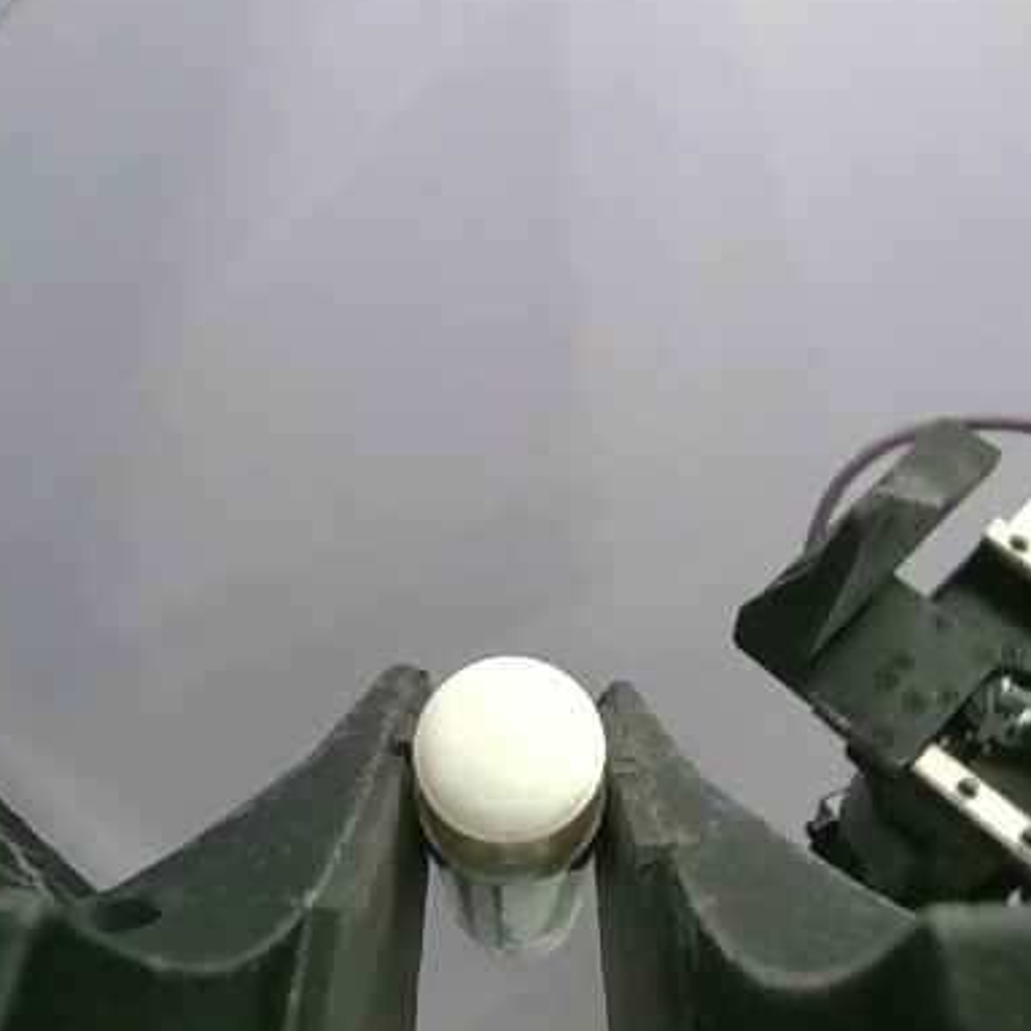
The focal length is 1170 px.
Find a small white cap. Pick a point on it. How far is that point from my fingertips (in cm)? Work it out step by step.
Where the fingertips would meet: pixel (509, 691), depth ~ 14.9 cm
Small white cap: pixel (504, 730), depth ~ 10.8 cm
Ahead = object depth - fingertip depth = 10.8 - 14.9 = -4.1 cm
Right of the fingertips ~ 0.0 cm
Down from the fingertips ~ -0.1 cm
Straight-line distance = sqrt(ahead**2 + right**2 + down**2) = sqrt((-4.1)**2 + 0.0**2 + (-0.1)**2) = 4.1 cm
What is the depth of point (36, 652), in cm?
87.0
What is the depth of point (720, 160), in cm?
72.1
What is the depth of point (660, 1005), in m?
0.08
